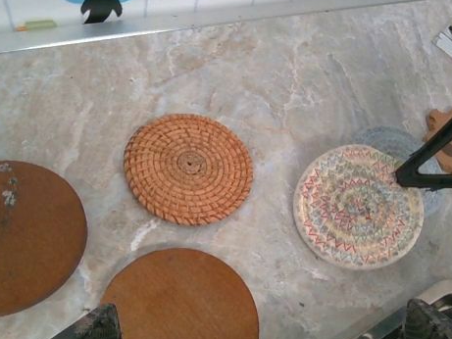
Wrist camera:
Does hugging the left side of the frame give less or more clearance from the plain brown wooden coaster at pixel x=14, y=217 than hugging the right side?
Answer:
less
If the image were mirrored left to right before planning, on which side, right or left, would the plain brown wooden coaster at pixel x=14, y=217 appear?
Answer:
right
